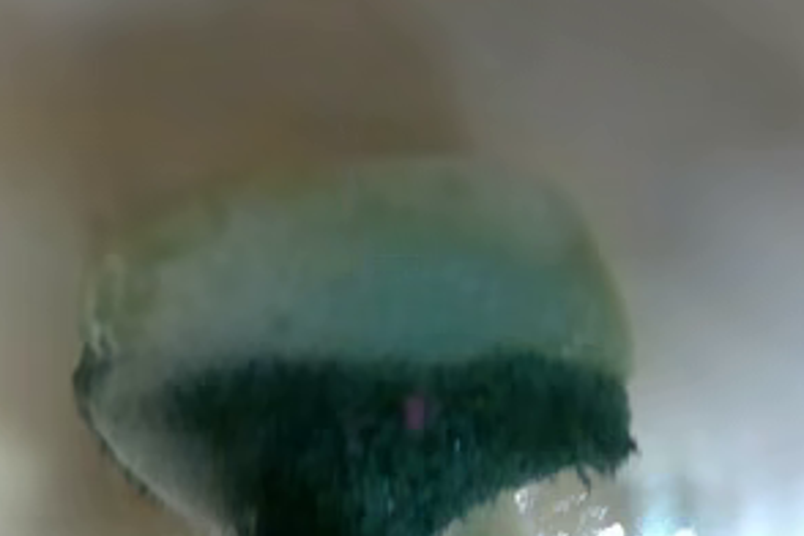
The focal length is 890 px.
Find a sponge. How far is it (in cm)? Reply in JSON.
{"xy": [351, 370], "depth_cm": 8.1}
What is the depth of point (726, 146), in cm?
10.3
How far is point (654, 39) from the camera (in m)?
0.10
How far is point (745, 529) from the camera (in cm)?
11.4
